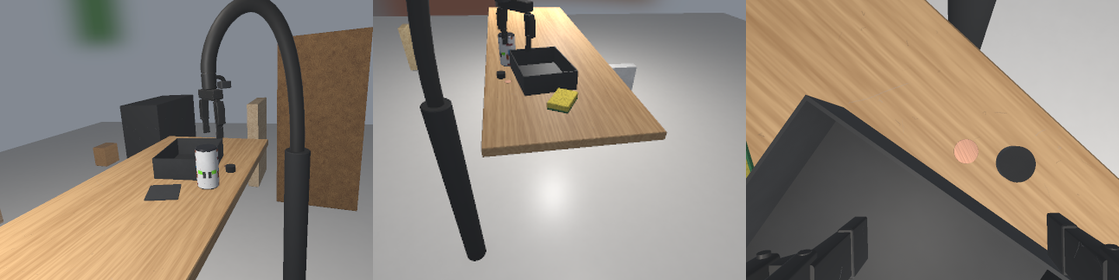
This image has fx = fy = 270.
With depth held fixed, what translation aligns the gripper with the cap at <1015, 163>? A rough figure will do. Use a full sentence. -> Depth aside, aligning with the cap at <1015, 163> needs a move of 0.05 meters right and 0.03 meters up.
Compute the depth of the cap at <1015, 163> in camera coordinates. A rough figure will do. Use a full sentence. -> The cap at <1015, 163> appears at a camera distance of 0.25 meters.
